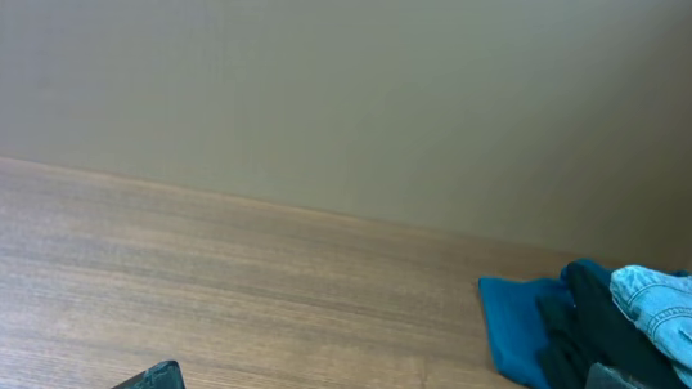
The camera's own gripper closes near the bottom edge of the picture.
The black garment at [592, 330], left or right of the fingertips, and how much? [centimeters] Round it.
18 centimeters to the right
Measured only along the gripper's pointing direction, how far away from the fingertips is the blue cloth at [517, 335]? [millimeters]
270 millimeters
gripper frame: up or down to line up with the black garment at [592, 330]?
down
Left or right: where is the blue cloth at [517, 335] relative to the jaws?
right
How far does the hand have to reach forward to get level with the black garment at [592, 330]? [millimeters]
239 millimeters
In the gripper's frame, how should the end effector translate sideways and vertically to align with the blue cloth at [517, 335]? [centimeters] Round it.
12 centimeters to the right and 20 centimeters down
